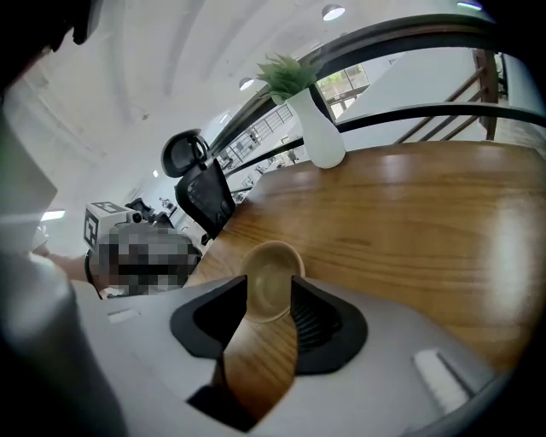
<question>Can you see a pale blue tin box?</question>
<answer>No</answer>
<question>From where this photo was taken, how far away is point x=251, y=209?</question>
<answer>455 millimetres</answer>
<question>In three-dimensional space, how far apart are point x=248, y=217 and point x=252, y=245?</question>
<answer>129 millimetres</answer>
